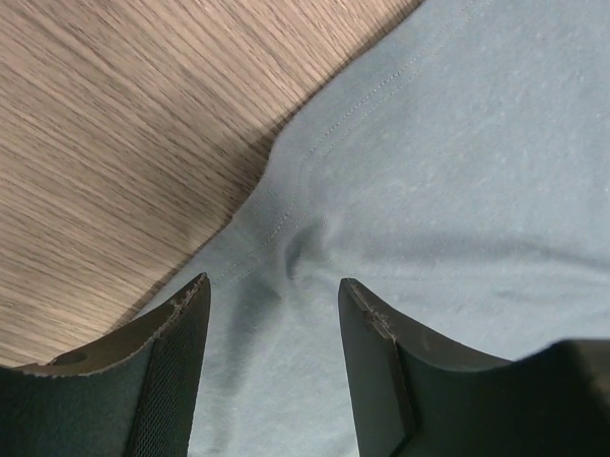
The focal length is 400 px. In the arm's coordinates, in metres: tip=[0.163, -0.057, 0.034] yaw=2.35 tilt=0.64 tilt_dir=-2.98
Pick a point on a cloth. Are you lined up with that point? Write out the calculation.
Cloth: pixel (442, 177)
Going straight down, the gripper lands at: (252, 259)
Offset right in the image ~ 0.100 m
Offset up in the image ~ 0.028 m
Image right, in the arm's axes = (cos(yaw), sin(yaw)) = (cos(2.35), sin(2.35)) = (-0.703, 0.711)
Image up, in the arm's axes = (-sin(yaw), cos(yaw)) = (-0.711, -0.703)
Move = offset right * image right + offset up * image up = 0.100 * (-0.703, 0.711) + 0.028 * (-0.711, -0.703) = (-0.090, 0.051) m
New position = tip + move = (0.163, -0.057) + (-0.090, 0.051) = (0.073, -0.006) m
Distance to move = sqrt((-0.090)**2 + 0.051**2) = 0.103 m
Lined up (within 0.02 m)? 0.103 >= 0.02, so no
